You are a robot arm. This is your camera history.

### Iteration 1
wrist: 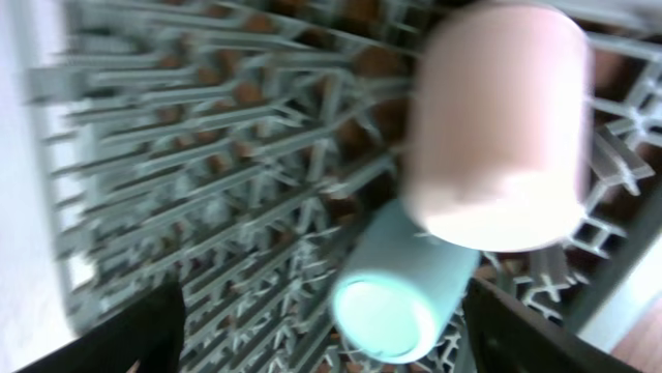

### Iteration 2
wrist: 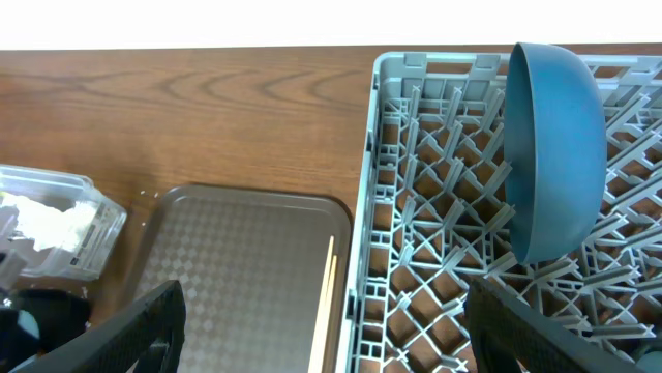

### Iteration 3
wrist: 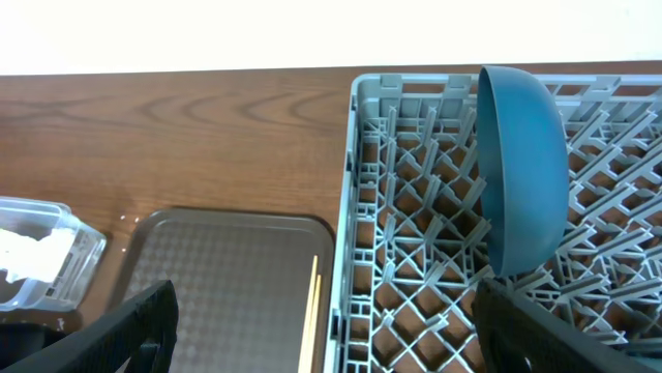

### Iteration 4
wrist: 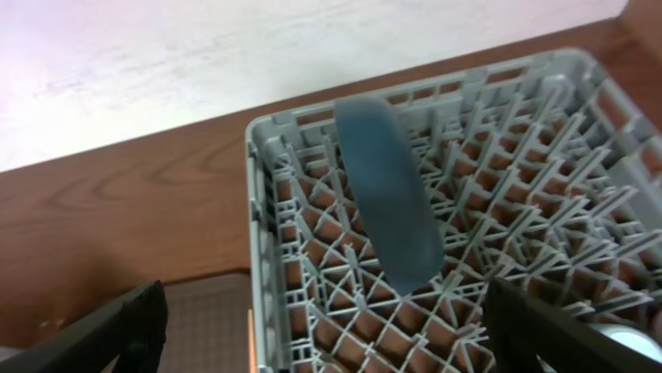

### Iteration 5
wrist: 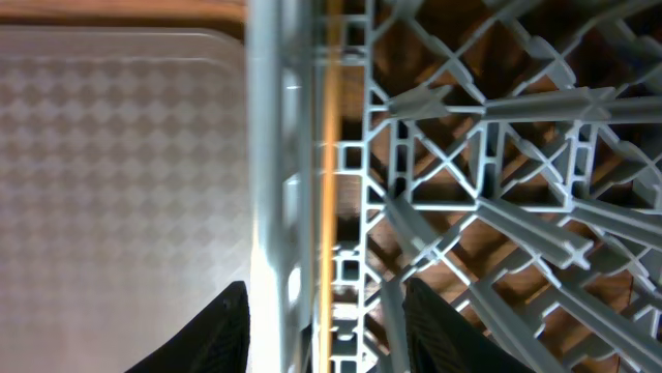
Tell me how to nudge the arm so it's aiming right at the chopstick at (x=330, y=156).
Correction is 0.1 cm to the right and 0.7 cm up.
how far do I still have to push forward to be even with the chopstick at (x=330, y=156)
Close to 10.7 cm.
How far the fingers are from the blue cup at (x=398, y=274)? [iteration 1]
About 7.3 cm straight-line.
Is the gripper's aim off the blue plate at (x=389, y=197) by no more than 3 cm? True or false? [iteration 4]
false
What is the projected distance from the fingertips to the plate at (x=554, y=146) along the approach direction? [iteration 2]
About 14.2 cm along the axis.
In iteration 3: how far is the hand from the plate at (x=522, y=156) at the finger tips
It's 20.4 cm.
